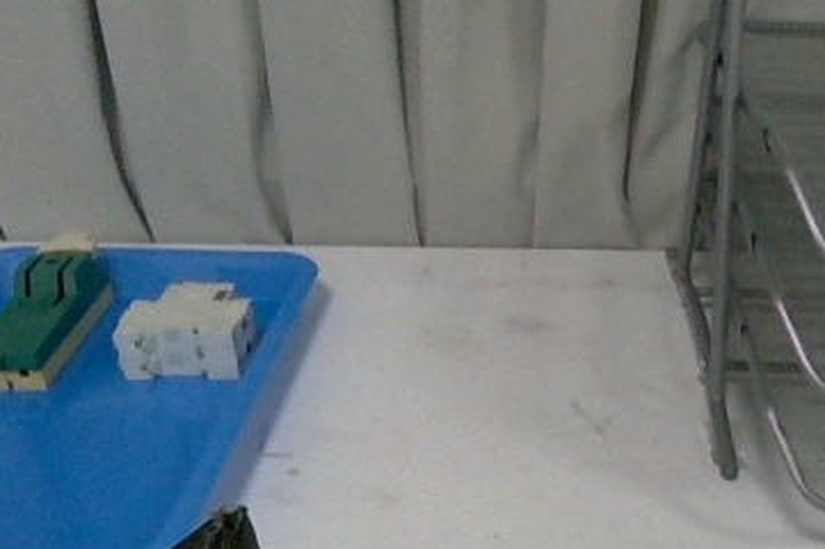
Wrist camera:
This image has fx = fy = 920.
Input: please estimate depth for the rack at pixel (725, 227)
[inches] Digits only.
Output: 20.2
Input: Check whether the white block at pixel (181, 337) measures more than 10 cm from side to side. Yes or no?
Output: no
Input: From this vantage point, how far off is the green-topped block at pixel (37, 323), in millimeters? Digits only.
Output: 582
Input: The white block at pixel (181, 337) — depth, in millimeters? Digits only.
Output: 566
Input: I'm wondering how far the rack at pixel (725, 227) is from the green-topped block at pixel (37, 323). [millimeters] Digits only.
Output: 434
